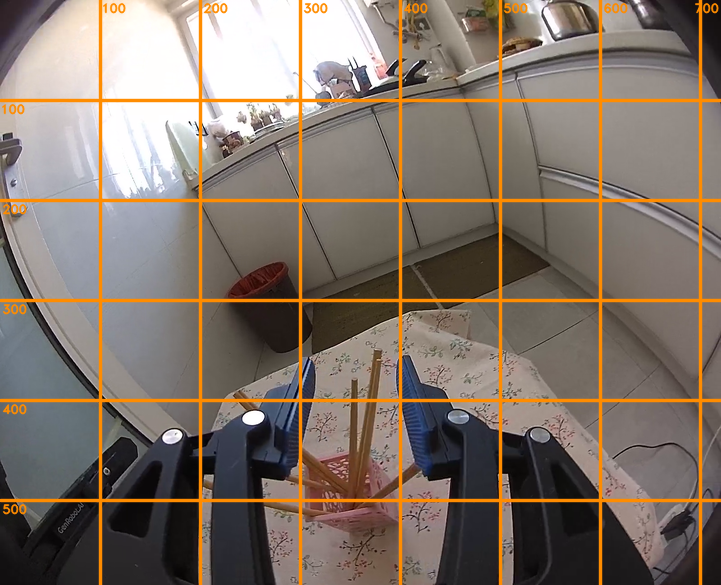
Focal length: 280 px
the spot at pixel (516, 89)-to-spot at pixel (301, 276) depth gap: 67.2 centimetres
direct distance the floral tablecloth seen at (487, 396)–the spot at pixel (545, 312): 57.7 centimetres
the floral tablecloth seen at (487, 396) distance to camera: 35.5 centimetres
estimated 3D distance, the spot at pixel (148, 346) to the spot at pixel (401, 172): 107.0 centimetres
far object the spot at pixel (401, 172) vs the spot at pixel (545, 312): the spot at pixel (401, 172)
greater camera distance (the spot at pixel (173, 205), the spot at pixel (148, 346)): the spot at pixel (173, 205)
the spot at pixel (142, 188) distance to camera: 65.2 centimetres
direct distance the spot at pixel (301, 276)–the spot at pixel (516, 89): 114.3 centimetres
